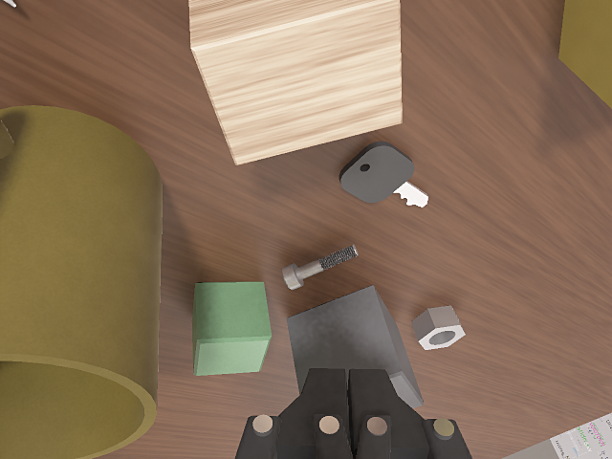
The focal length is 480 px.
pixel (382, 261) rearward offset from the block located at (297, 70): 5.1 inches
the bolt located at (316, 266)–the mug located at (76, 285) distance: 4.8 inches
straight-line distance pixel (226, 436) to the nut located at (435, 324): 8.0 inches
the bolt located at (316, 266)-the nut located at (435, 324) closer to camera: the bolt
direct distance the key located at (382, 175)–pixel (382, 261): 2.4 inches
